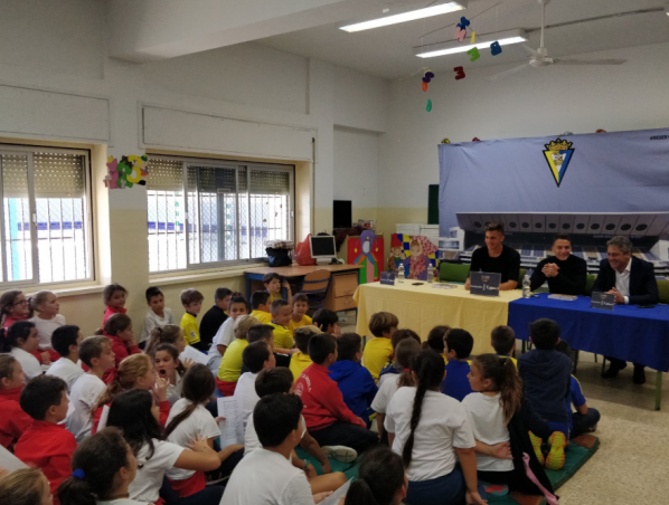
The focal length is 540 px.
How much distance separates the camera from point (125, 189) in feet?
18.2

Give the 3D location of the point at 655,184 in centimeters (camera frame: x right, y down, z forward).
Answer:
(381, -80, 648)

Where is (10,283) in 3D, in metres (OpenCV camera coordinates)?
(-3.07, 0.29, 5.01)

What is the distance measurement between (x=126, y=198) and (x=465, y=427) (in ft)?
14.5

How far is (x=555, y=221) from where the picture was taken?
723 centimetres

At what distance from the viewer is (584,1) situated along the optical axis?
18.2 feet

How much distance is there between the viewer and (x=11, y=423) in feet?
8.02

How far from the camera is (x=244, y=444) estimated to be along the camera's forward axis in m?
2.76

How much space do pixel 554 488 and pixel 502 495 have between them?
39 centimetres

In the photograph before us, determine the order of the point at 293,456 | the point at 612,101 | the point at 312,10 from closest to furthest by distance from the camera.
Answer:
the point at 293,456 → the point at 312,10 → the point at 612,101

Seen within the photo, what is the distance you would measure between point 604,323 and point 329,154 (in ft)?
16.0

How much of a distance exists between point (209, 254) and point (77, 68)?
105 inches

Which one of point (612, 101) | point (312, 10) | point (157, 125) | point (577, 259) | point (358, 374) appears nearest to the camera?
point (358, 374)

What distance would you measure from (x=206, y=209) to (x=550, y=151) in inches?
180

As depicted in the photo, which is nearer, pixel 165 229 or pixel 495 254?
pixel 495 254

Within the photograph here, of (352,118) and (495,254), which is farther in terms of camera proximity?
(352,118)

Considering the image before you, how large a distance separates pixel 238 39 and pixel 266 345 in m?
3.04

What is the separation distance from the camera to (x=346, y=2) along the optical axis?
3.86m

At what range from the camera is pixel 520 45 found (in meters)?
7.12

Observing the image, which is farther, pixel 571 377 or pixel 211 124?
pixel 211 124

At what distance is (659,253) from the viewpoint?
6407 mm

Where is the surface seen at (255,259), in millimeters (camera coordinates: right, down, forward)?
(-1108, 102, 7497)

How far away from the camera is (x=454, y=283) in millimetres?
5813
